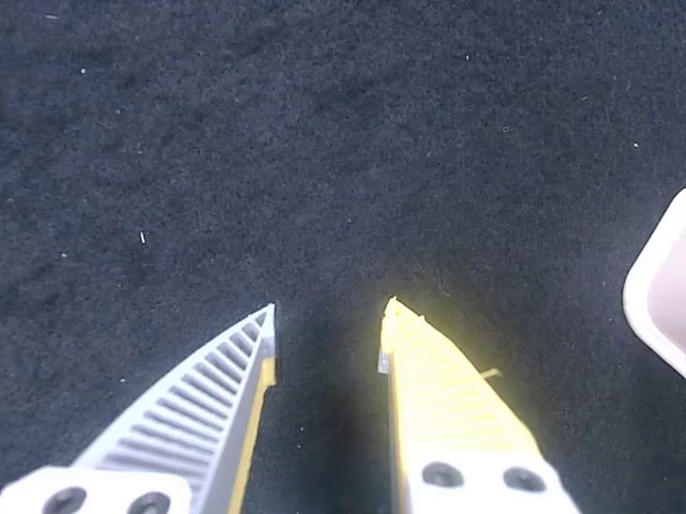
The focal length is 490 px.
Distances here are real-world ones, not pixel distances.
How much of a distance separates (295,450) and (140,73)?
127 mm

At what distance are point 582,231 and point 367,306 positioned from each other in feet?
0.288

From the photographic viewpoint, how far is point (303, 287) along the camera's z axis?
15.7 cm

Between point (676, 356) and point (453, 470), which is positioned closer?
point (453, 470)

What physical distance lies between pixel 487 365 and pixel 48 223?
0.147 meters

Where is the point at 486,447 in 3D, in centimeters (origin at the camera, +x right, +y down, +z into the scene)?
(2.7, 3.4, 8.4)

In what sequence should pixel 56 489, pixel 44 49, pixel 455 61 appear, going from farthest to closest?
pixel 455 61 → pixel 44 49 → pixel 56 489

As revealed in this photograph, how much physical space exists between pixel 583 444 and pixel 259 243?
0.439 ft

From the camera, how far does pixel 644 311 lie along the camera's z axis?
6.99 inches

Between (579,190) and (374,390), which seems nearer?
(374,390)

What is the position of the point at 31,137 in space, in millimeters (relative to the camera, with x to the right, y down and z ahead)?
(-88, -33, 145)

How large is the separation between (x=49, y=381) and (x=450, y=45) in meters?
0.171

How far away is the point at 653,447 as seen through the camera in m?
0.179

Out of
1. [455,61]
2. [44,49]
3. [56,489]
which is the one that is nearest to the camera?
[56,489]

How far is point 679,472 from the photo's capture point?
0.180 meters

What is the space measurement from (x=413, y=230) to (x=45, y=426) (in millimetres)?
126

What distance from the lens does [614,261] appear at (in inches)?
7.21

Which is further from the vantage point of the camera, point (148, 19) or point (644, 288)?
point (644, 288)

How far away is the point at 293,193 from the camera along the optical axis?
0.160m

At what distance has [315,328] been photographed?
0.514 ft

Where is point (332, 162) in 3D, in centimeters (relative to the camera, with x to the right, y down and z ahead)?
(0.1, -3.0, 16.3)

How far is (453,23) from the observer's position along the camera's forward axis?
179 mm

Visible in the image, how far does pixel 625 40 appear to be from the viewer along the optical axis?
19.5 cm
